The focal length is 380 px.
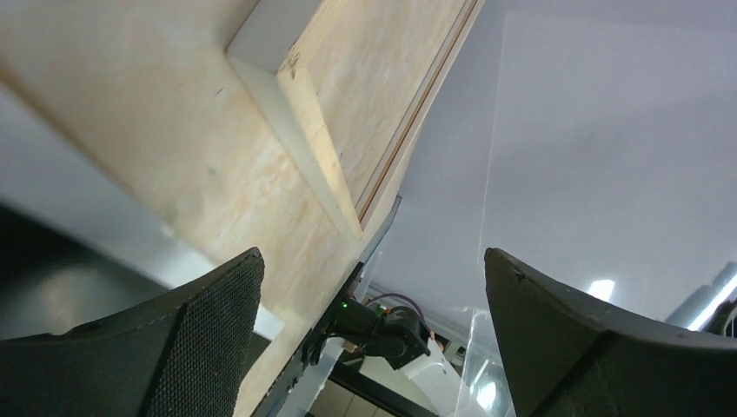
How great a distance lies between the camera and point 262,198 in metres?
0.204

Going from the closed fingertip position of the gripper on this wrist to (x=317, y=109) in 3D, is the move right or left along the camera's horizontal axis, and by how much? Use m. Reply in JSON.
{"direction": "left", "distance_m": 0.025}

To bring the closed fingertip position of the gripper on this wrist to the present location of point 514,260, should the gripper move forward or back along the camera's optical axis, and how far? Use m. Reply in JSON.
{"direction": "back", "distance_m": 0.024}

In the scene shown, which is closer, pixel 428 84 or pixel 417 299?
pixel 428 84

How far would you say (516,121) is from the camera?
0.659m

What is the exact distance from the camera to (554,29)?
0.572 metres

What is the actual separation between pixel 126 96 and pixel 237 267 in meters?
0.057

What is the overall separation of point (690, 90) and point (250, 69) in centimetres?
66.8

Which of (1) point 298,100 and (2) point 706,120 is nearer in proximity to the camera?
(1) point 298,100

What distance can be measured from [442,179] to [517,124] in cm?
18.0

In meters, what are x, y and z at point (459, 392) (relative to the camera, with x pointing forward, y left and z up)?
(0.560, -0.127, -0.276)

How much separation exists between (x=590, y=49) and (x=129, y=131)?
0.648 metres

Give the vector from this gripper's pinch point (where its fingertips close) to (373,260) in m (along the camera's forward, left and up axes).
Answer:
(0.657, 0.003, -0.091)

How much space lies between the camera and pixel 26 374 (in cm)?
4.8

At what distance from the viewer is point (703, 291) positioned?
464 mm

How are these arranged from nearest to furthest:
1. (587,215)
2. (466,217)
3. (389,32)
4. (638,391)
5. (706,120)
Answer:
1. (638,391)
2. (389,32)
3. (706,120)
4. (587,215)
5. (466,217)

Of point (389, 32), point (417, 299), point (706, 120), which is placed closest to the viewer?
point (389, 32)

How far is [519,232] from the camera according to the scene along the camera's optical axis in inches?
29.99

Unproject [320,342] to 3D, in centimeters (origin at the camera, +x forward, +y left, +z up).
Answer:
(55.6, 8.1, -19.9)

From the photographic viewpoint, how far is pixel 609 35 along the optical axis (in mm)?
550

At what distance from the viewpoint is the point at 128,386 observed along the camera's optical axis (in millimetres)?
64

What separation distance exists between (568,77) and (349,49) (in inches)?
20.04

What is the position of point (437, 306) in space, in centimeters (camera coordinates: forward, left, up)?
(93.3, -15.6, -24.3)

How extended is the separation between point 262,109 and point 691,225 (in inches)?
29.53

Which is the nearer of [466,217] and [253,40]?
[253,40]

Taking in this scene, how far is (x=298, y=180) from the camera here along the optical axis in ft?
0.787

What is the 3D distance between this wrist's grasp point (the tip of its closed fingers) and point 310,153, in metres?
0.070
